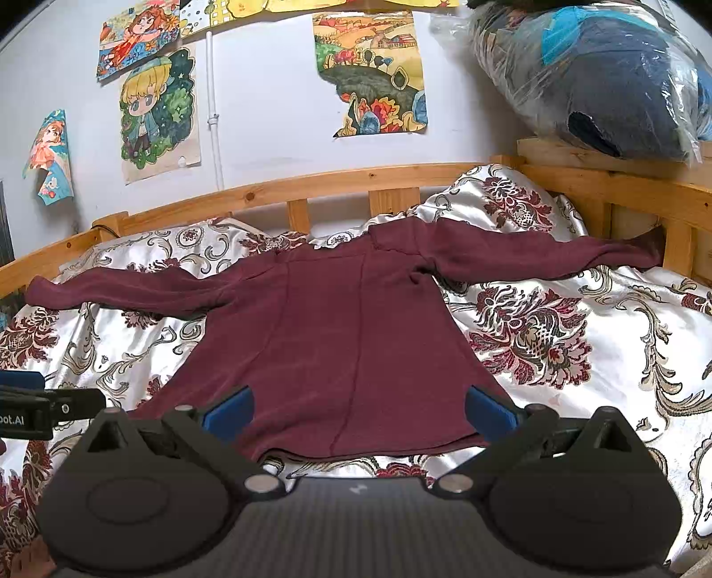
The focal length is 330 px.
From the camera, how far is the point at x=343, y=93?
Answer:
Estimated at 0.687 meters.
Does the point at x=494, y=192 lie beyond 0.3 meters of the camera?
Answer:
yes
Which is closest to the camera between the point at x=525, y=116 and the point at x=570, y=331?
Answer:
The point at x=570, y=331 is the nearer one.
